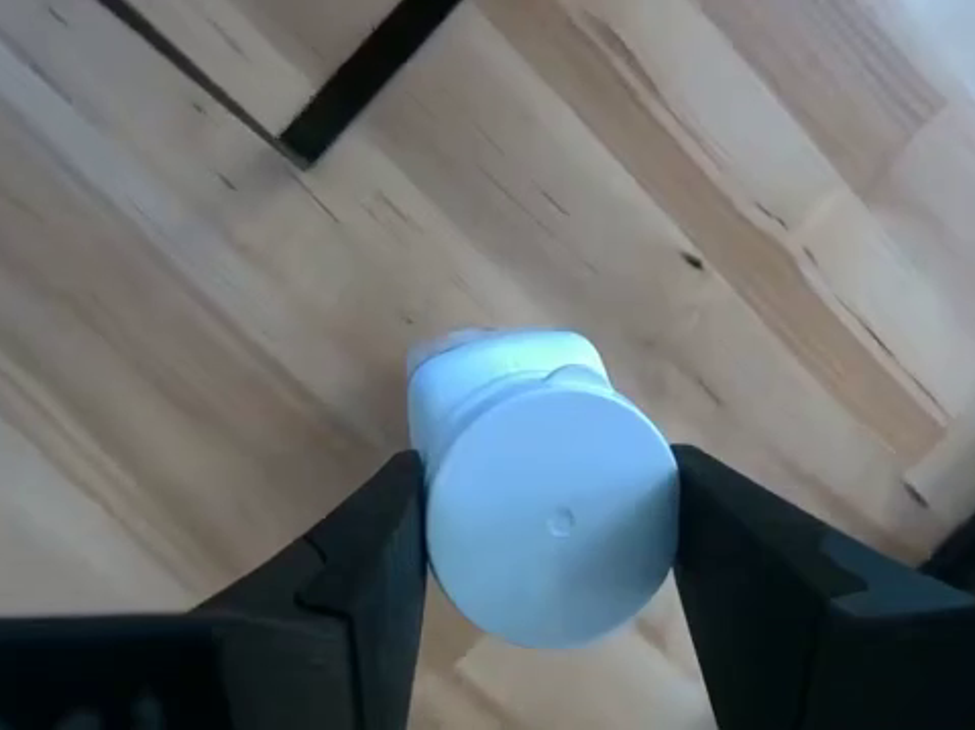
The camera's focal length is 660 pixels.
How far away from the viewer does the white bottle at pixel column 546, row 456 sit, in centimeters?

9 cm

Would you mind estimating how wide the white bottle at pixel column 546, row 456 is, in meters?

0.04 m

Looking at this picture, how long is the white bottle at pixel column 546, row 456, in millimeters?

54 mm

